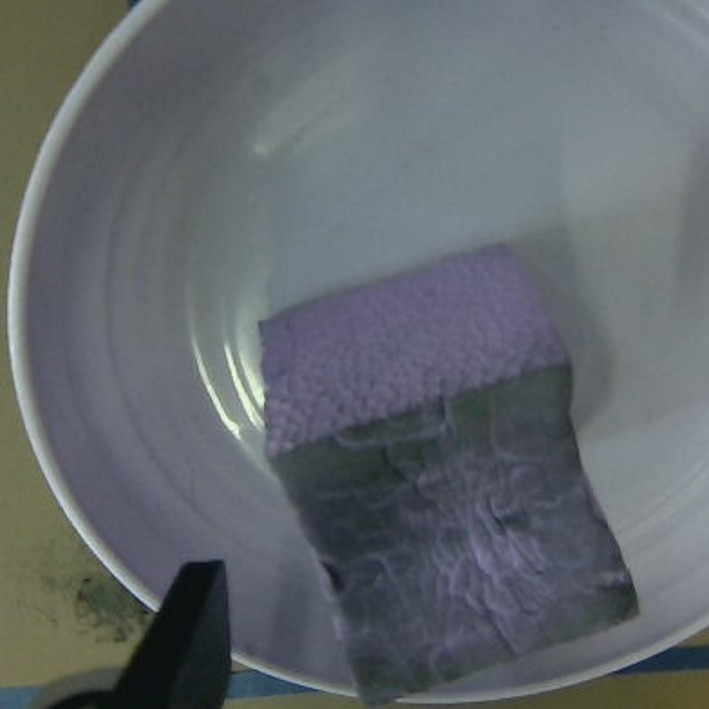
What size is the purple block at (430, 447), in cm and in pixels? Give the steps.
Physical size ≈ 8.2 cm
Opposite edges: (377, 281), (499, 662)
Apparent size = √((499 - 377)² + (662 - 281)²) = 400 px
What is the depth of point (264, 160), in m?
0.181
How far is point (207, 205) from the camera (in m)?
0.182
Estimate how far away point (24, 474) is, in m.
0.209
